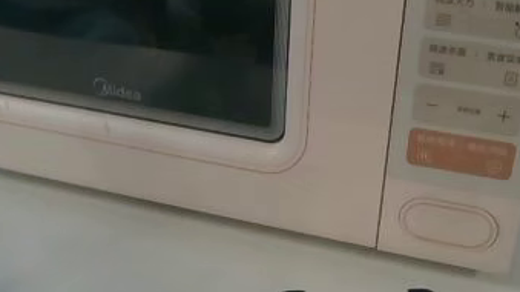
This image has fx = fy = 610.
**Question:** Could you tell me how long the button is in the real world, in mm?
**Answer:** 58

